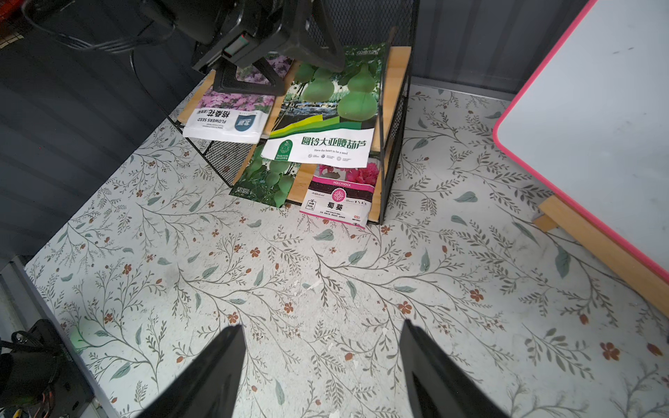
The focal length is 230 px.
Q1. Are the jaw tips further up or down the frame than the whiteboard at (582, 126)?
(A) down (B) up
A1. A

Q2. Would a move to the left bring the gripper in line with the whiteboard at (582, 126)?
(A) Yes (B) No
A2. B

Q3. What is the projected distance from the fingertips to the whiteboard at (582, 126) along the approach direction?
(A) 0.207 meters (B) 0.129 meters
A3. A

